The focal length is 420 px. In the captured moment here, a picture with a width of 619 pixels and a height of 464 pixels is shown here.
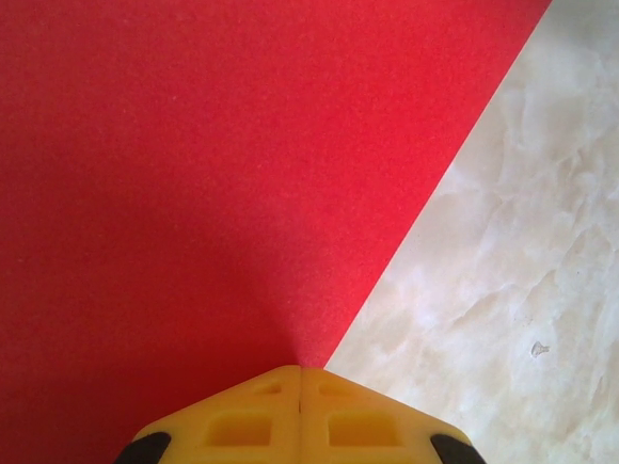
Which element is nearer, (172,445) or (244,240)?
(172,445)

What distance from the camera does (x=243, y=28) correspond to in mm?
74

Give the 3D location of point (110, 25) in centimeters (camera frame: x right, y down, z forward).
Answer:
(-3.0, -3.1, 6.2)

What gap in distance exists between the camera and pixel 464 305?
127 mm

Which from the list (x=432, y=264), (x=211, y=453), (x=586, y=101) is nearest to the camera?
(x=211, y=453)

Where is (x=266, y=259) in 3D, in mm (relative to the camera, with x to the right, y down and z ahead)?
(-9, 6, 85)

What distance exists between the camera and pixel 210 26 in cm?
7.0

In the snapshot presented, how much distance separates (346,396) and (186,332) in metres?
0.032

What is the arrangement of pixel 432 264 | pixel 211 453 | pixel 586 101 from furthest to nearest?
pixel 586 101
pixel 432 264
pixel 211 453

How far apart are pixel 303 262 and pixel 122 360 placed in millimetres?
40

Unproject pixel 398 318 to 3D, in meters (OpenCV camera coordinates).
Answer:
(0.023, 0.023, 0.111)

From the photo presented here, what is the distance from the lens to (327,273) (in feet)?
0.311

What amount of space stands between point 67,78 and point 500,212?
11.7cm

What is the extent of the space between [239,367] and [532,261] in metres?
0.110

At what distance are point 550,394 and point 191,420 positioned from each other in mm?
163

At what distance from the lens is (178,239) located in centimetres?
7.4

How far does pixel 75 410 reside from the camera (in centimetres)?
7.0

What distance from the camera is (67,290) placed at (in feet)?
0.215

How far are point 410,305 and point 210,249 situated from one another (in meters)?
0.059

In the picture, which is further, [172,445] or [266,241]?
[266,241]

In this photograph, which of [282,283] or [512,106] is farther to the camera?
[512,106]

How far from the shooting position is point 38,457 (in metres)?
0.068

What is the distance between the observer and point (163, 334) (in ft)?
0.249
